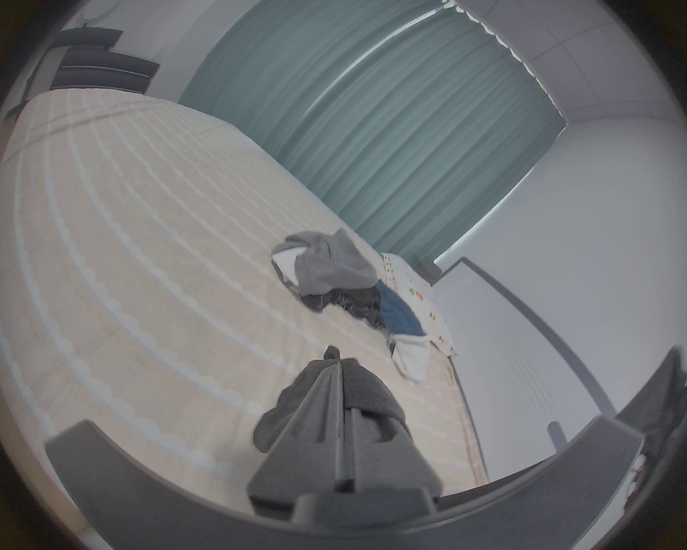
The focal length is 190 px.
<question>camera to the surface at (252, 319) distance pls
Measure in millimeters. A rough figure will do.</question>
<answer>262</answer>
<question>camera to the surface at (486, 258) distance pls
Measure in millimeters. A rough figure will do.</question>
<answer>1048</answer>
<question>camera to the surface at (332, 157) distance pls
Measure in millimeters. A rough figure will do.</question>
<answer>1365</answer>
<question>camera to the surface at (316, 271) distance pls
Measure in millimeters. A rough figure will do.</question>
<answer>355</answer>
